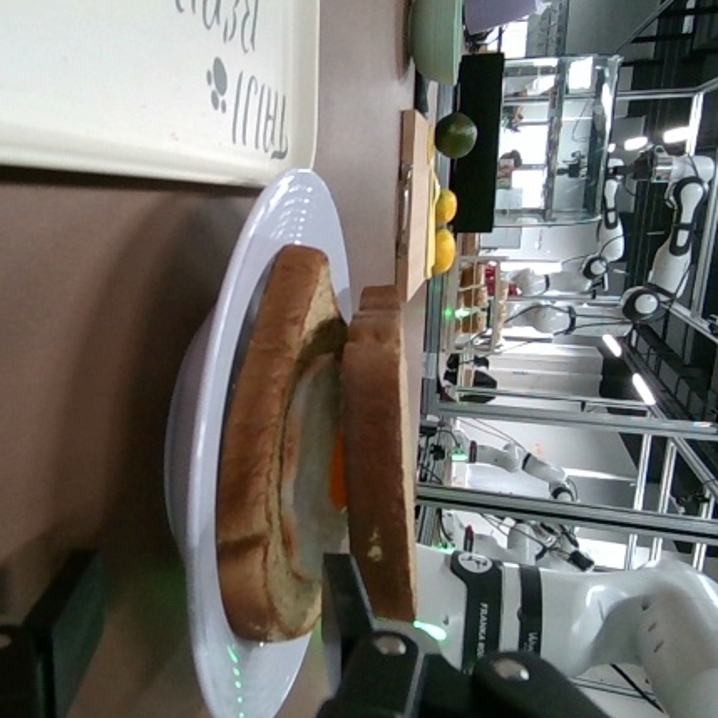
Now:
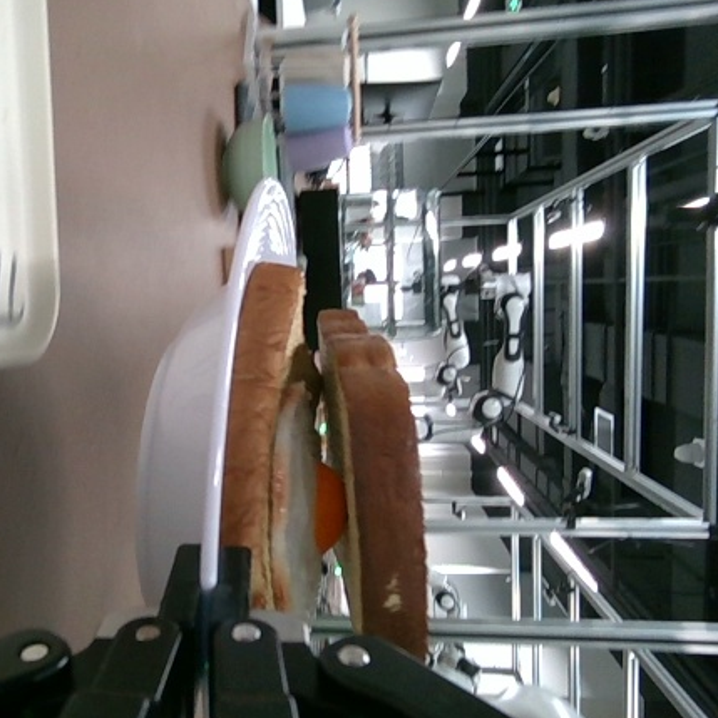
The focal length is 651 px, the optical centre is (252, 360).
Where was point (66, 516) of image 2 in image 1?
hidden
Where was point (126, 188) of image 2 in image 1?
[347, 38]
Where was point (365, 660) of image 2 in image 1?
on the gripper
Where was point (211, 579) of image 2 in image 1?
moved
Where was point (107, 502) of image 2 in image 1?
hidden
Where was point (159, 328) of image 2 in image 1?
[359, 183]
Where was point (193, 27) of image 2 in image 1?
out of view
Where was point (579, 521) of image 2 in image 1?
out of view
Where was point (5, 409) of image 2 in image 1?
hidden
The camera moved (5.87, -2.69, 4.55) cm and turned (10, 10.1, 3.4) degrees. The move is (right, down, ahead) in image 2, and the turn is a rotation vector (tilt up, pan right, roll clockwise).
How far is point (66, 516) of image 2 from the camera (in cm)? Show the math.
In image 1: hidden, so can't triangulate
Depth ≈ 33.8 cm
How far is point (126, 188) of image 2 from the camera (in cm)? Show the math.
In image 1: (347, 38)
Lens distortion: small
Corrected for the turn = (347, 38) rotated by (-10, -10.1, -3.4) degrees = (214, 170)
Disparity in x = 214 − 126 = 88 px
Pixels from centre = 214 − 252 = -38 px
Depth = (focal length × move right − pixels from centre × move ahead) ÷ disparity = (651 × 5.87 − (-38) × 4.55) ÷ 88 = (3821.37 − (-172.9)) ÷ 88 = 3994.27 ÷ 88 = 45.4 cm
